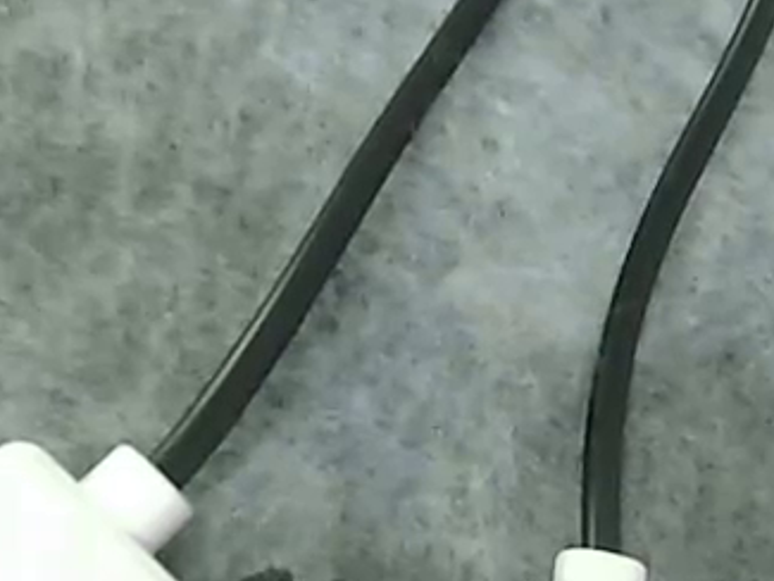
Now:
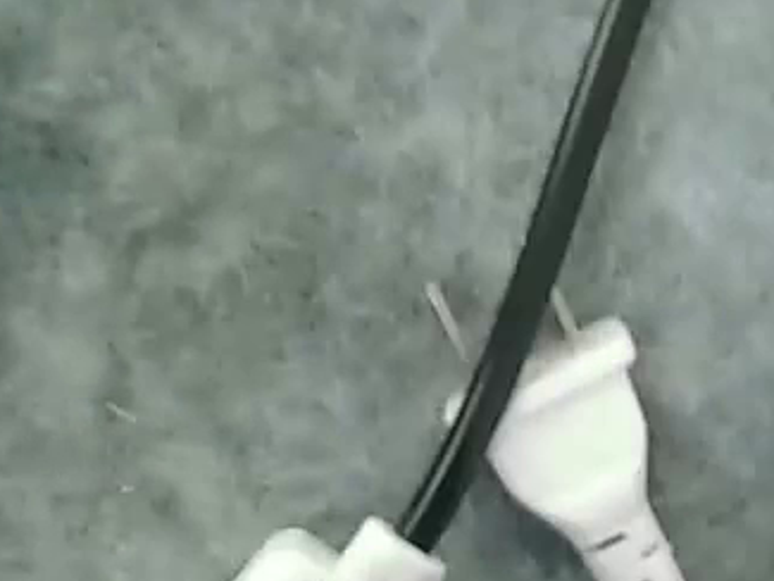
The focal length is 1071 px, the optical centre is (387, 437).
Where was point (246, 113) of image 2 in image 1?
out of view
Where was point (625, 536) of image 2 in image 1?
moved
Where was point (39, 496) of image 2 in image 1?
out of view
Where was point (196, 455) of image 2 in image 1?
out of view
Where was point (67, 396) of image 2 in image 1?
out of view
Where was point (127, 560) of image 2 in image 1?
out of view
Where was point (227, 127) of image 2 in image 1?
out of view
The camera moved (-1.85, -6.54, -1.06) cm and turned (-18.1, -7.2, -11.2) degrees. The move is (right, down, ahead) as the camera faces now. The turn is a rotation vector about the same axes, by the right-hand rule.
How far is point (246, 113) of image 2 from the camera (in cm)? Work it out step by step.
Same point in image 1: out of view, so can't triangulate
Estimated depth ≈ 13.2 cm
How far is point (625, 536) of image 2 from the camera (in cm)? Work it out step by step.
Same point in image 1: it moved, so can't triangulate
Estimated depth ≈ 13.5 cm
